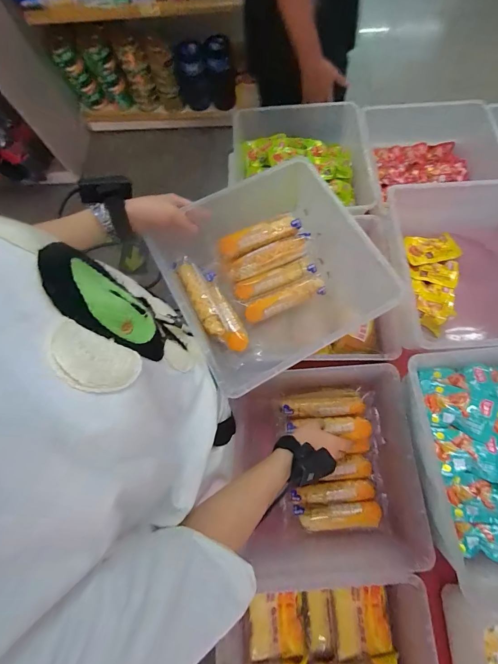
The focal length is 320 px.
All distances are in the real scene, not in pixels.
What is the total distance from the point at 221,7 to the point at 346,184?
3.751 feet

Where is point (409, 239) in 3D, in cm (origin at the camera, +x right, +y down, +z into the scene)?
(33.9, -19.8, 63.9)

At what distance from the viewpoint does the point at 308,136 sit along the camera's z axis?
29.26 inches

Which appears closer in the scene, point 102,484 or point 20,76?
point 102,484

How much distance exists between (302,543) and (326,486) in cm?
9.8

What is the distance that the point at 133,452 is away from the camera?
24.1 centimetres

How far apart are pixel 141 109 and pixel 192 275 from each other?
5.367 feet

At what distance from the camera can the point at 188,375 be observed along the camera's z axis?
37.5 centimetres

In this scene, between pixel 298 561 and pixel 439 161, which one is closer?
pixel 298 561

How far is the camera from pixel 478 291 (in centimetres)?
62.9

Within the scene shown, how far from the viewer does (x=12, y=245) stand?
0.790 feet

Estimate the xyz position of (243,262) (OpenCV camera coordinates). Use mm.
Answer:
(-7, -123, 546)

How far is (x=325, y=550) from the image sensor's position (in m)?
0.549

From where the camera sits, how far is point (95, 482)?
203mm

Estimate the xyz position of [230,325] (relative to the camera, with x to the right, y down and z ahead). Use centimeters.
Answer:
(-2.8, -1.6, 54.3)

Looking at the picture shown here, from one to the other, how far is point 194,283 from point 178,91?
1.507 meters

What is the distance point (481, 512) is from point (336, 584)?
9.06 inches

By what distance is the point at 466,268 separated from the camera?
0.632 metres

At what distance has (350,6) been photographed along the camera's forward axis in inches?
28.17

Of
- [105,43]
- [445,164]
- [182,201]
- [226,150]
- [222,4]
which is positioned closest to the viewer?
[182,201]

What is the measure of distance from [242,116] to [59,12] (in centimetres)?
121.3

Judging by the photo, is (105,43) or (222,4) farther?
(105,43)

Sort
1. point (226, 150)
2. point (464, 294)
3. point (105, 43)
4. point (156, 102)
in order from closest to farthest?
point (464, 294) < point (105, 43) < point (156, 102) < point (226, 150)
